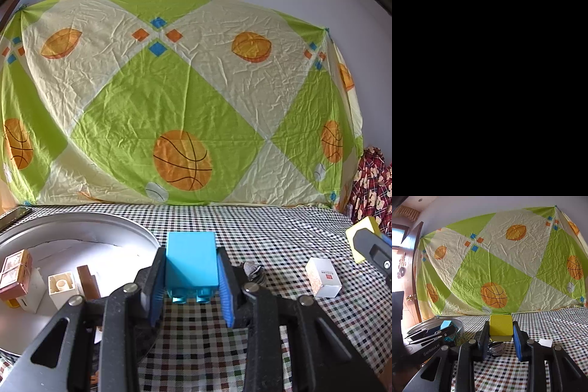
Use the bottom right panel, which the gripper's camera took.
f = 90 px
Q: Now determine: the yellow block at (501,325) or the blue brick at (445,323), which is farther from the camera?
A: For the yellow block at (501,325) versus the blue brick at (445,323), the deeper object is the blue brick.
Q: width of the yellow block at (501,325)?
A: The width of the yellow block at (501,325) is 2.7 cm.
